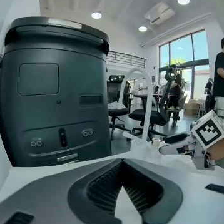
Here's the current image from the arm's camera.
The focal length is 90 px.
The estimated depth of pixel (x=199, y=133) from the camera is 0.17 metres.
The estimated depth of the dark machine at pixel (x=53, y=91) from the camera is 0.32 metres.
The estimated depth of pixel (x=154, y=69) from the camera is 4.80 metres.
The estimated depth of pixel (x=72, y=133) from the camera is 0.40 metres.
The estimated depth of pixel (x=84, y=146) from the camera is 0.44 metres.
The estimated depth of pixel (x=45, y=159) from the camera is 0.33 metres.
